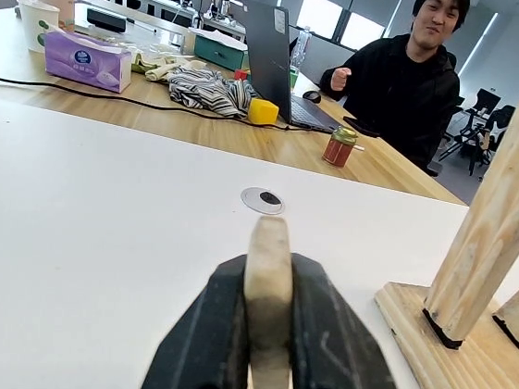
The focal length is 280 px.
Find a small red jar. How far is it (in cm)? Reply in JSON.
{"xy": [338, 149], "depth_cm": 56.3}
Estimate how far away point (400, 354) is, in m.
0.240
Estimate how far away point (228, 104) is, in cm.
61.2
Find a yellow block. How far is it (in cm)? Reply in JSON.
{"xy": [263, 110], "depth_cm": 61.7}
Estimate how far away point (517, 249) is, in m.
0.174
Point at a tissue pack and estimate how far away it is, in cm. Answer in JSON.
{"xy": [88, 60], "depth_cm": 49.3}
